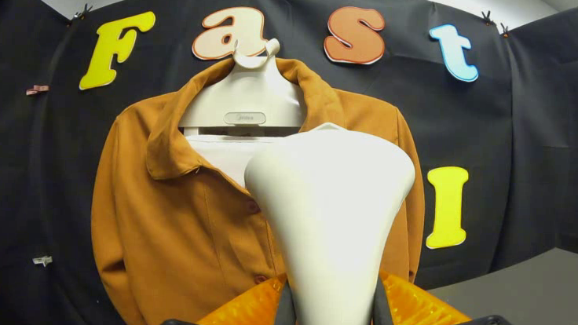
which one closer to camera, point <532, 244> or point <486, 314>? point <486, 314>
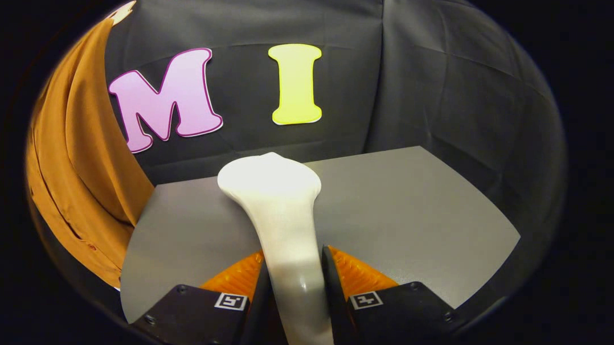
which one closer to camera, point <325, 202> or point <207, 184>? point <325, 202>
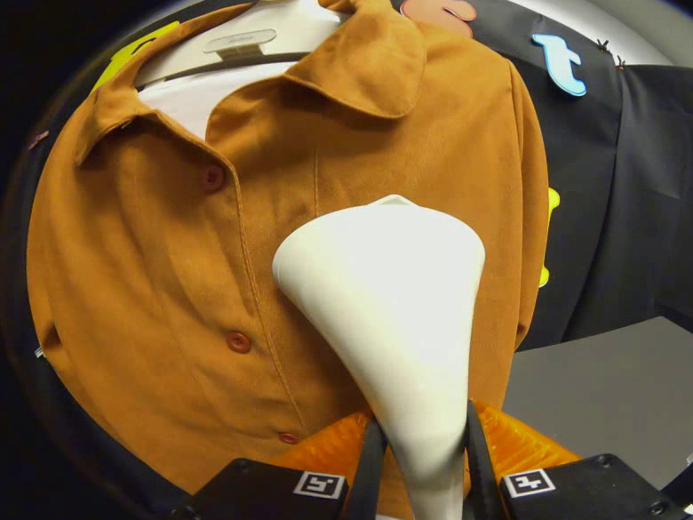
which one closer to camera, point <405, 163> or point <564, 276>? point <405, 163>
